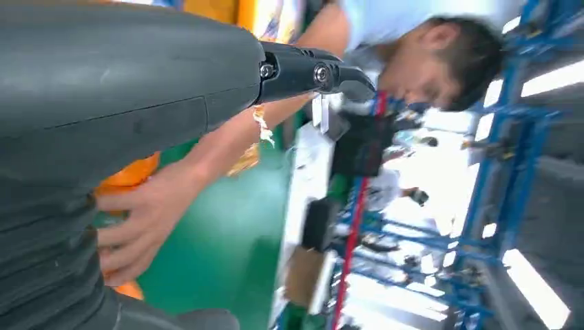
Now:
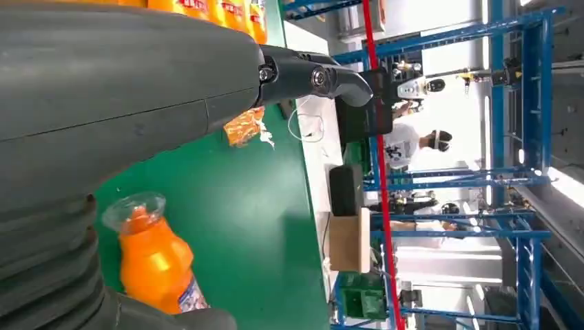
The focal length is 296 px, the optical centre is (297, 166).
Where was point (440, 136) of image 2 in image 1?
[421, 192]
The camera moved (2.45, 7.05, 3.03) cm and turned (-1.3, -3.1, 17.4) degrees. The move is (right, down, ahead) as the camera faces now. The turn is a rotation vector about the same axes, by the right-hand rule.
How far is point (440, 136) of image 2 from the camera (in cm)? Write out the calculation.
Match in image 1: (421, 192)
Lens distortion: small
Without the rotation = (421, 192) rotated by (1.3, 3.1, -17.4) degrees = (441, 144)
Disparity in y = 144 − 136 = 8 px, too small to triangulate
Estimated depth ≈ 261.9 cm
